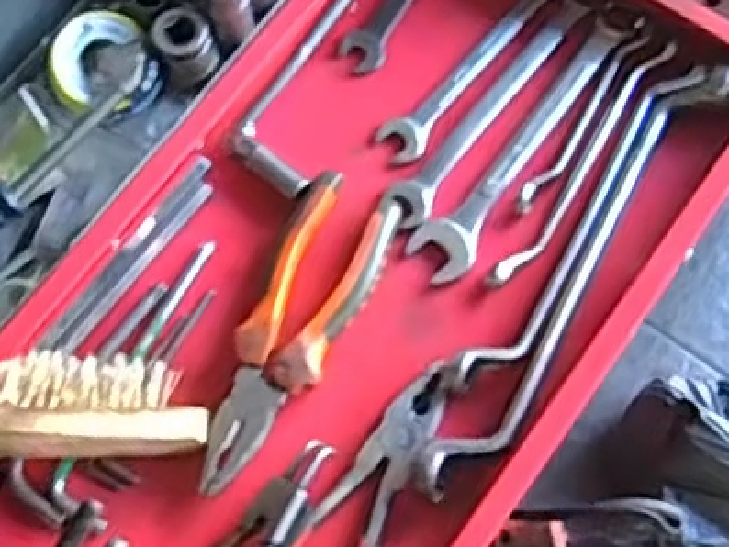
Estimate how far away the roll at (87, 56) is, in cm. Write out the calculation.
Edges: (44, 66), (159, 67)
Real size ≈ 6.2 cm
Apparent size = √((159 − 44)² + (67 − 66)²) = 115 px
Focal length ≈ 1060 px
Depth = focal length × real size / apparent size = 1060 × 6.2 / 115 = 57.1 cm
